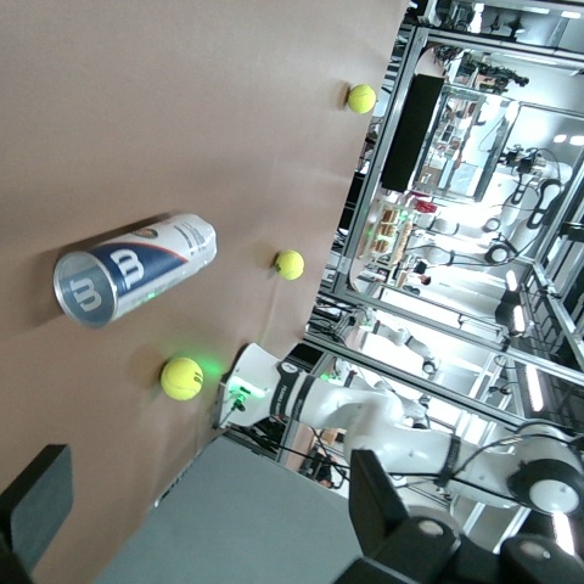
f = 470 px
To center the gripper on the can, go left or right? Tell me briefly. -> Looks like left.
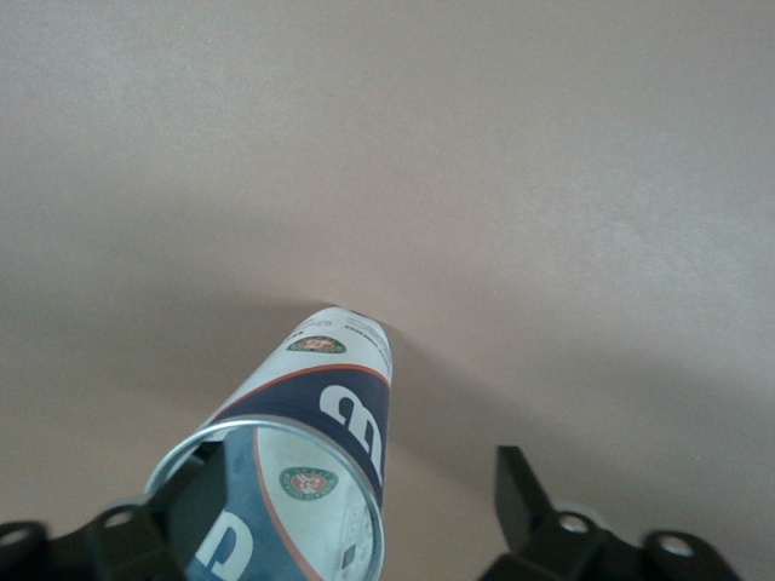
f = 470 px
To center the gripper on the can, go left or right? Tell me briefly. -> Looks like left.
